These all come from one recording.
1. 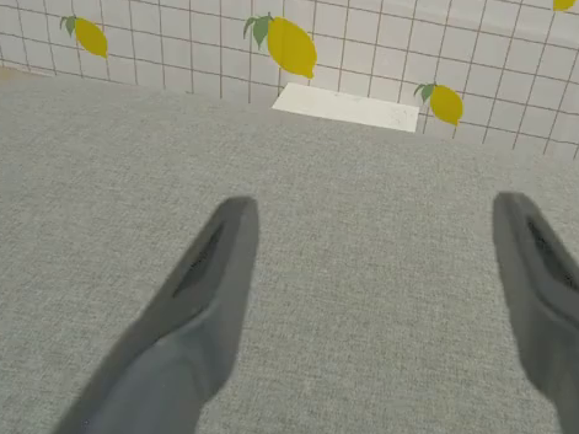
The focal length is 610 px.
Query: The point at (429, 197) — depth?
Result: Somewhere near 35.8 centimeters.
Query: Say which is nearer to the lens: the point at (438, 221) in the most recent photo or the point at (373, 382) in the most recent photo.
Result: The point at (373, 382) in the most recent photo is nearer the lens.
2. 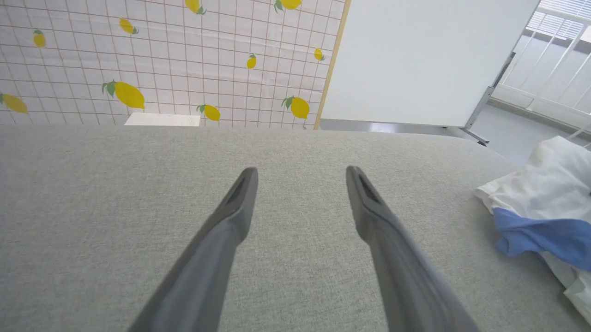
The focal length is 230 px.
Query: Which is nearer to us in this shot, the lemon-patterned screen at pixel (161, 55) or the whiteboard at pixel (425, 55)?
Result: The lemon-patterned screen is nearer.
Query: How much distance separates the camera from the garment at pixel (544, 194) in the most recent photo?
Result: It's about 24.1 centimeters away.
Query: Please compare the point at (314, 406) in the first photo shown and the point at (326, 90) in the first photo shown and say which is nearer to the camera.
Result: Should be the point at (314, 406) in the first photo shown.
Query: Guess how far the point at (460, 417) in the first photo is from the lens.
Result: Maybe 23.8 centimeters.
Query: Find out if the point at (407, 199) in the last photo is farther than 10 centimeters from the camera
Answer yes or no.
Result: Yes
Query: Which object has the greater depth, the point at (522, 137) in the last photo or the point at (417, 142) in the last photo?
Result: The point at (522, 137) in the last photo, by depth.
